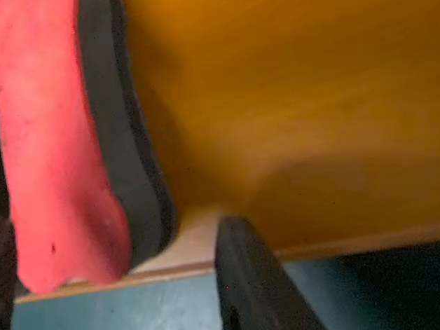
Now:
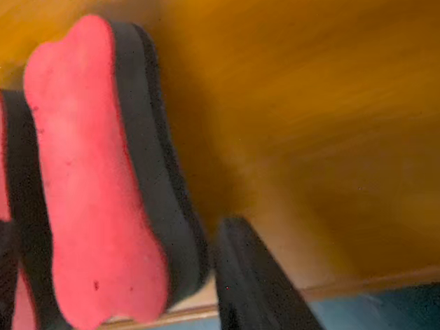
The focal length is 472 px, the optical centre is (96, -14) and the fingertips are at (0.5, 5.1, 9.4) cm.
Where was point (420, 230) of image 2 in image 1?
[392, 189]
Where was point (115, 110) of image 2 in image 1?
[77, 66]
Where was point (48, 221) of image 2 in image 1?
[5, 182]
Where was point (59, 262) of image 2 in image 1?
[16, 224]
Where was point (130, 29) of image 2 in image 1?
out of view
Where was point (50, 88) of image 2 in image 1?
[9, 43]
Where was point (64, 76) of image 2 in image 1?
[24, 30]
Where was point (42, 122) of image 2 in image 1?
[0, 79]
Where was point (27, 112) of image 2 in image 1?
out of view
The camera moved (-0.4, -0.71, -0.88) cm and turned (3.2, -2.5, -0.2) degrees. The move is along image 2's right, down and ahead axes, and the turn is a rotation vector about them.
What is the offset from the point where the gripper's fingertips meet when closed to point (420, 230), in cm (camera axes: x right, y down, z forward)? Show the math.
Match in image 1: (392, 189)
Lens distortion: small, but non-square pixels can throw off triangulation
Depth ~ 9.5 cm
Right of the camera ~ 6.5 cm
Down from the camera ~ 4.6 cm
Offset = (right, down, depth) - fingertips = (6.5, 4.6, 9.5) - (0.5, 5.1, 9.4) = (6.0, -0.5, 0.1) cm
Between the fingers? no
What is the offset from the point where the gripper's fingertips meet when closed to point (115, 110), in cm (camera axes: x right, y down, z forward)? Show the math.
Match in image 1: (77, 66)
Lens distortion: small, but non-square pixels can throw off triangulation
Depth ~ 12.1 cm
Right of the camera ~ 0.5 cm
Down from the camera ~ 3.0 cm
Offset = (right, down, depth) - fingertips = (0.5, 3.0, 12.1) - (0.5, 5.1, 9.4) = (0.0, -2.1, 2.7) cm
Between the fingers? no
